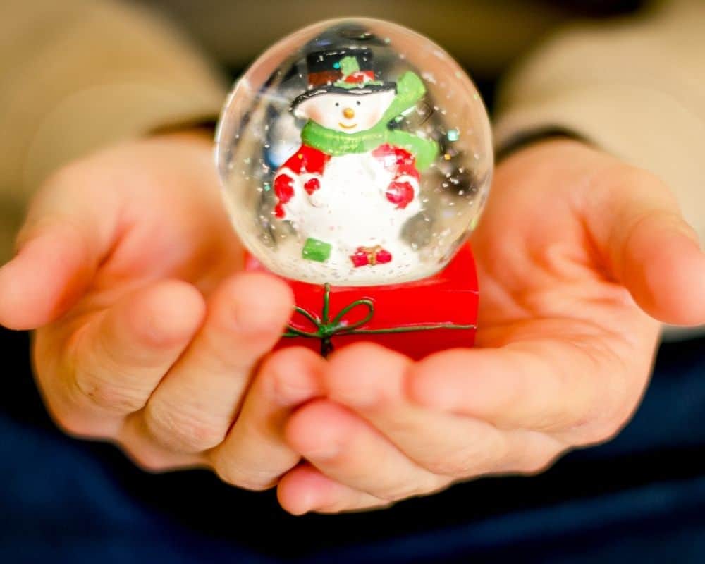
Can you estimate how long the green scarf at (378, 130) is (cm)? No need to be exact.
3 centimetres
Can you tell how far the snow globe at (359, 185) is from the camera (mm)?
233 millimetres
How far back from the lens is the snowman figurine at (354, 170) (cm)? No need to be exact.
23 centimetres
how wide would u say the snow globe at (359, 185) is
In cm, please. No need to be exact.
6 centimetres
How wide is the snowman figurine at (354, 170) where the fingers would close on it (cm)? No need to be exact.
3 centimetres
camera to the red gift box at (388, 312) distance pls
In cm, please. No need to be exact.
24 centimetres
